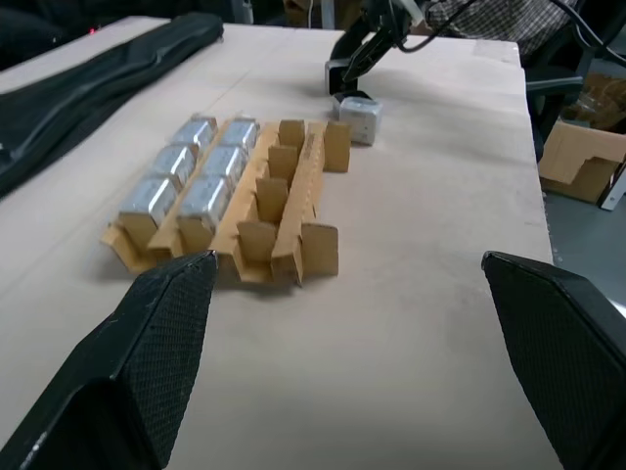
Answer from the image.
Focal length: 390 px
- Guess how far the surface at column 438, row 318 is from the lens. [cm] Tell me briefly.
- Approximately 24.4 cm.
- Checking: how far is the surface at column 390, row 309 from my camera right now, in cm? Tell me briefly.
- Approximately 24.9 cm.
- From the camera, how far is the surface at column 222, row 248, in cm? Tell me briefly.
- Somewhere near 25.4 cm.
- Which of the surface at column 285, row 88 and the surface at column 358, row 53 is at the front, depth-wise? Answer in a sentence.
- The surface at column 358, row 53 is closer.
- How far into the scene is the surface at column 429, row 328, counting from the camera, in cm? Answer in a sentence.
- It's 23.9 cm away.
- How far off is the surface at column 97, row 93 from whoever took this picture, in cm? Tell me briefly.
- Roughly 46.2 cm.
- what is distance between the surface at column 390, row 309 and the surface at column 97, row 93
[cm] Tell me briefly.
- 44.3 cm or so.
